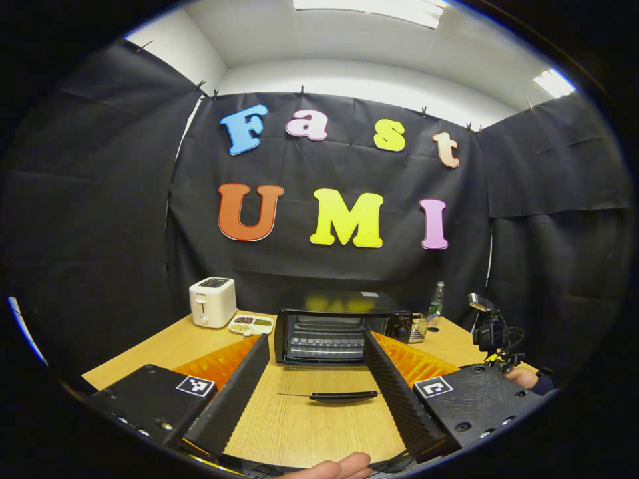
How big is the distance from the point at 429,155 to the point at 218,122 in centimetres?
118.0

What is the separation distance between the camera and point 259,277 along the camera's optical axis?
89.4 centimetres

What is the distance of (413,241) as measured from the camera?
94.8 cm

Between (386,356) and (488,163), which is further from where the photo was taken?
(488,163)

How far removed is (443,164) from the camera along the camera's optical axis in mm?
993

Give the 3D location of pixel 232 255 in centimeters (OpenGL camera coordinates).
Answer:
(-38.5, -8.1, -88.5)

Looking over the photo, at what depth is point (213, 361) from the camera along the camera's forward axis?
9.0 centimetres

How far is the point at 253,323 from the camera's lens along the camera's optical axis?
2.150ft

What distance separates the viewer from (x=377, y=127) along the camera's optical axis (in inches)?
38.76

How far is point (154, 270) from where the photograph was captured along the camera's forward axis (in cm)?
71.2

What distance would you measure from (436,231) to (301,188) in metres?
0.706

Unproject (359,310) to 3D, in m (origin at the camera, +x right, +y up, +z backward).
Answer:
(0.093, -0.190, -0.470)

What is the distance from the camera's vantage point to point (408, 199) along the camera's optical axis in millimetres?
971

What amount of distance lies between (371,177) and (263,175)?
0.518 meters

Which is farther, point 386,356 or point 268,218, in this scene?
point 268,218

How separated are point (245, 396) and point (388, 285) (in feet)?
3.060
